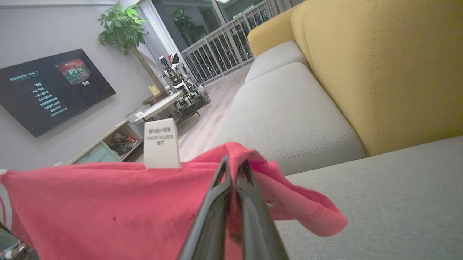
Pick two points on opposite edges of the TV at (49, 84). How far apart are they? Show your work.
Physical span ≈ 77.8 cm
Endpoints: (36, 59), (69, 119)
Span in the image = √((69 - 36)² + (119 - 59)²) = 68 px
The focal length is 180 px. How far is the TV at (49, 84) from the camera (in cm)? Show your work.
Depth = focal length · physical span / span in the image = 180 · 77.8 / 68 = 205.9 cm
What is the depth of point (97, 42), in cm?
278.5
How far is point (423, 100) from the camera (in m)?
0.390
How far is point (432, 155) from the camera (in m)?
0.319
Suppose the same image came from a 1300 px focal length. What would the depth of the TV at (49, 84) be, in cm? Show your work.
Depth = focal length · physical span / span in the image = 1300 · 77.8 / 68 = 1487.4 cm
